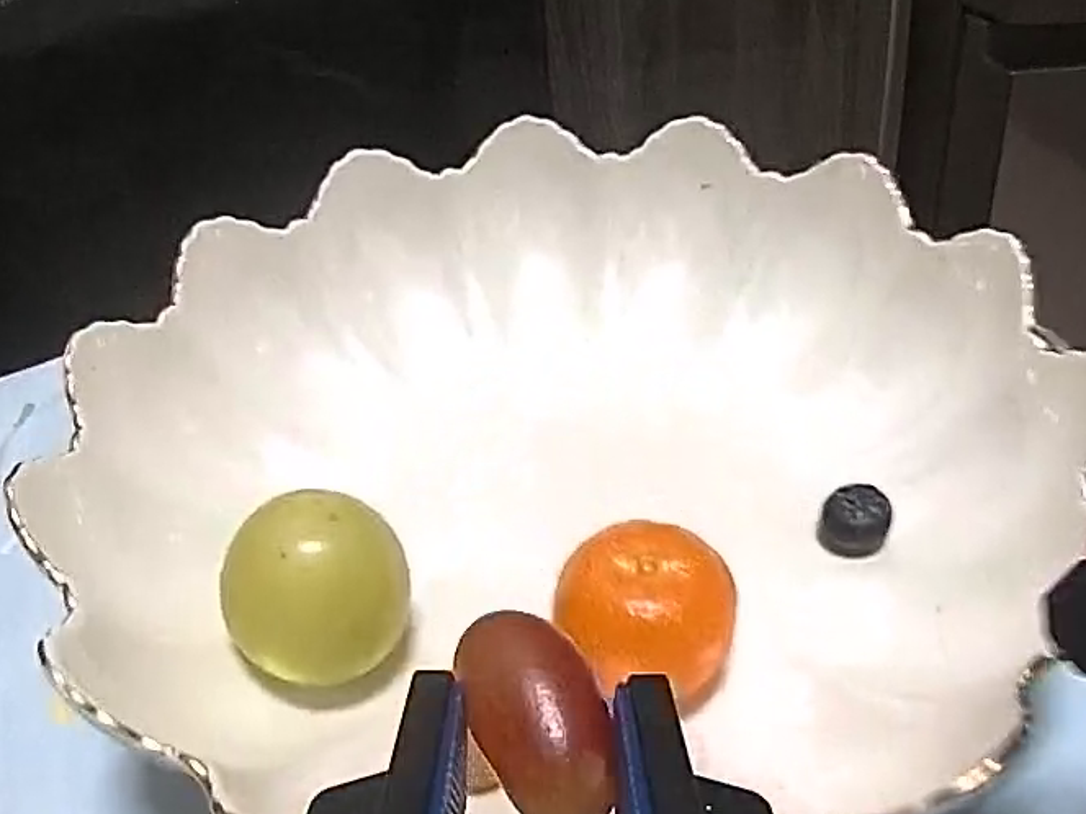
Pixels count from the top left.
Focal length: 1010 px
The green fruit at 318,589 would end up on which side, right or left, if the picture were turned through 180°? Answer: right
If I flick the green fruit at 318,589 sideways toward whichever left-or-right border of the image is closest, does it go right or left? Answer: left
